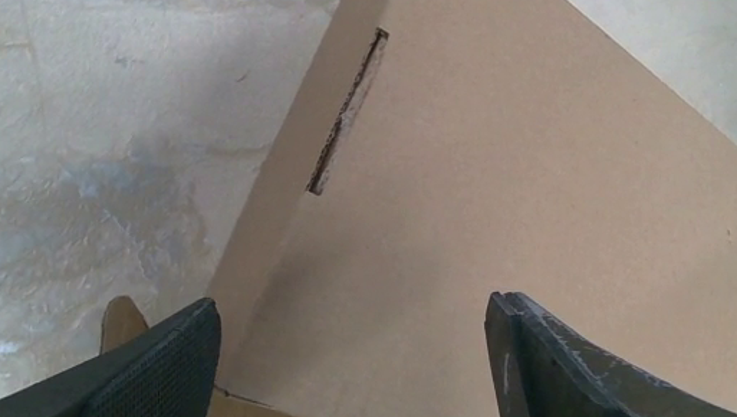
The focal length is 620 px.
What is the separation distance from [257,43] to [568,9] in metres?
0.123

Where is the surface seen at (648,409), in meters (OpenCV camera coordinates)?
(0.037, 0.026, 0.079)

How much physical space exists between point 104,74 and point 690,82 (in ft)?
1.084

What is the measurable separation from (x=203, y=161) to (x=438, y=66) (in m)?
0.094

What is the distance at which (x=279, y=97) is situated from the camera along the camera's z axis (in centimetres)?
24.7

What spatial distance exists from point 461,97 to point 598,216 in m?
0.076

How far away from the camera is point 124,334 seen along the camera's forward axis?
0.212 metres

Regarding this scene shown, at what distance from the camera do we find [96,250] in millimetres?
213

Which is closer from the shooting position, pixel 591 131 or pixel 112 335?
pixel 112 335

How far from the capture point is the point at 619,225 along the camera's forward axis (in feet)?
0.797

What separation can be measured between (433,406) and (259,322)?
0.210 feet

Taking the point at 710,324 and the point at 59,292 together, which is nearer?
the point at 59,292

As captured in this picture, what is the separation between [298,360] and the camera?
177 millimetres

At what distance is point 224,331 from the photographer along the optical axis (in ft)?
0.598

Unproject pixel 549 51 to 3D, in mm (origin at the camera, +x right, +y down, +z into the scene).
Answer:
(69, -60, 232)

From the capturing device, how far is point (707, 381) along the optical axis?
10.25 inches

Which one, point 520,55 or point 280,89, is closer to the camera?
point 520,55

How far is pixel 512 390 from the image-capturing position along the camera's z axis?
0.133 m

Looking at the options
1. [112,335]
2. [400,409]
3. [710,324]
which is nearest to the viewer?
[400,409]

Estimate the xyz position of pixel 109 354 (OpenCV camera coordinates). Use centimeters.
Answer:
(-4.4, 2.5, 10.7)

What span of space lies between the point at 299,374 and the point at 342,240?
0.133 feet

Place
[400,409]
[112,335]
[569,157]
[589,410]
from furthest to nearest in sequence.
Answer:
[569,157] → [112,335] → [400,409] → [589,410]

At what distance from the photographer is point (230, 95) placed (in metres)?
0.238
